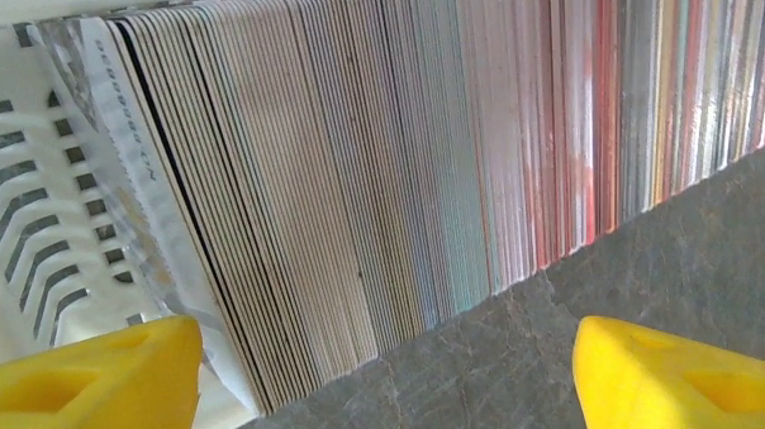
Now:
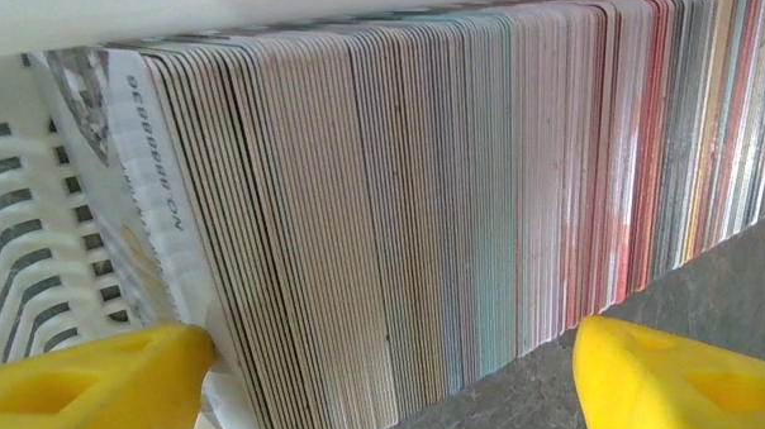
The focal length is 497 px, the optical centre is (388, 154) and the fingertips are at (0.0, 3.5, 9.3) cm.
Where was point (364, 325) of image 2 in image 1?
[336, 264]
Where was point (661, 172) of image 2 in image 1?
[620, 117]
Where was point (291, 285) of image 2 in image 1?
[261, 223]
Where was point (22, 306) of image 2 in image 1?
[33, 269]
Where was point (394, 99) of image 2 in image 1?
[345, 50]
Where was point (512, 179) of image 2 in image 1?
[469, 122]
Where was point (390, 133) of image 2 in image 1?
[345, 81]
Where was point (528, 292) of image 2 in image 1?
[496, 233]
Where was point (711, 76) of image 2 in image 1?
[662, 23]
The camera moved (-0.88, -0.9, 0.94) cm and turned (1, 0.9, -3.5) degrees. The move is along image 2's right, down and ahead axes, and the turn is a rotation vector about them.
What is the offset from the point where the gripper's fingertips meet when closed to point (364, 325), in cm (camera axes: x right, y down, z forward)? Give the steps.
In image 1: (336, 264)
Lens distortion: small
Without the rotation = (336, 264) rotated by (-1, -0.9, 3.5) degrees = (321, 270)
Parallax in y = 270 - 325 = -55 px
Pixels from centre = 270 - 154 = 116 px
Depth = (focal length · move down - pixels from centre · move ahead) / parallax = (497 · (-0.9) - 116 · 0.94) / (-55) = (-447.3 - 109.04) / (-55) = -556.34 / (-55) = 10.1 cm
Right of the camera = (x - centre x) · depth / focal length = (364 - 388) · 10.1 / 497 = -0.5 cm
Down from the camera = (y - centre y) · depth / focal length = (325 - 154) · 10.1 / 497 = 3.5 cm
From the fingertips = (right, down, depth) - fingertips = (-0.5, 3.5, 10.1) - (0.0, 3.5, 9.3) = (-0.5, 0.0, 0.8) cm
If I closed now, would that point be between the fingertips? maybe
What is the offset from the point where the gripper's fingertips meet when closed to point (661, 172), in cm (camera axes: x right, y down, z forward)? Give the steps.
In image 1: (620, 117)
Lens distortion: small
Without the rotation = (620, 117) rotated by (-1, -0.9, 3.5) degrees = (612, 140)
Parallax in x = 612 - 661 = -49 px
Pixels from centre = 612 - 388 = 224 px
Depth = (focal length · move right - pixels from centre · move ahead) / parallax = (497 · (-0.88) - 224 · 0.94) / (-49) = (-437.36 - 210.56) / (-49) = -647.92 / (-49) = 13.2 cm
Right of the camera = (x - centre x) · depth / focal length = (661 - 388) · 13.2 / 497 = 7.3 cm
Down from the camera = (y - centre y) · depth / focal length = (172 - 154) · 13.2 / 497 = 0.5 cm
From the fingertips = (right, down, depth) - fingertips = (7.3, 0.5, 13.2) - (0.0, 3.5, 9.3) = (7.3, -3.0, 3.9) cm
If I closed now, would that point be between the fingertips? no
